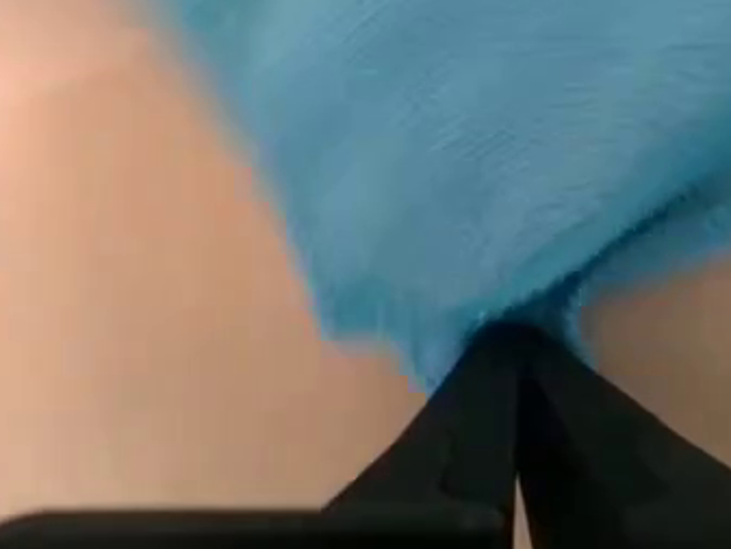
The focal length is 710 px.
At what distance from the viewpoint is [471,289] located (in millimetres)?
109

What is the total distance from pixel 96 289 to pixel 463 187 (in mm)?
72

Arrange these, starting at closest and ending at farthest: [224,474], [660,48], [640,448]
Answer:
[640,448] → [660,48] → [224,474]

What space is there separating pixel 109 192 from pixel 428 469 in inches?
3.74

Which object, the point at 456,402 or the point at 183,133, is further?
the point at 183,133

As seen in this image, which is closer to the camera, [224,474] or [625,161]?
[625,161]

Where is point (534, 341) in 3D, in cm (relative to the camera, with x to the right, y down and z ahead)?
(2.4, 0.9, 9.6)

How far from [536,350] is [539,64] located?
0.044 metres

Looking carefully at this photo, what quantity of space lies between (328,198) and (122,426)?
5.7 cm

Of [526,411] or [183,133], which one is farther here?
[183,133]

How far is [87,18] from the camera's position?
13.7 centimetres

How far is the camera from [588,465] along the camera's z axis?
64 millimetres

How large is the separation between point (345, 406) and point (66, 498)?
0.197 feet

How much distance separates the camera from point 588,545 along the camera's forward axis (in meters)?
0.066

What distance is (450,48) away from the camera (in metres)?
0.109

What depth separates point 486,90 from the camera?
107mm

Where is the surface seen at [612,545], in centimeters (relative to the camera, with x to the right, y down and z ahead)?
(2.1, 2.3, 5.9)

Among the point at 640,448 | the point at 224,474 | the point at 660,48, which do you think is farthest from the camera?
the point at 224,474

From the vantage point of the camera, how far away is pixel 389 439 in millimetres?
116

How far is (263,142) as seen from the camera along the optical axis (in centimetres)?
12.3

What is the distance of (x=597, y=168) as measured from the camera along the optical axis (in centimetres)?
10.0

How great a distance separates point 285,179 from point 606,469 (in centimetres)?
7.7

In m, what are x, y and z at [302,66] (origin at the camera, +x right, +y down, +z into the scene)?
(-0.010, -0.035, 0.118)
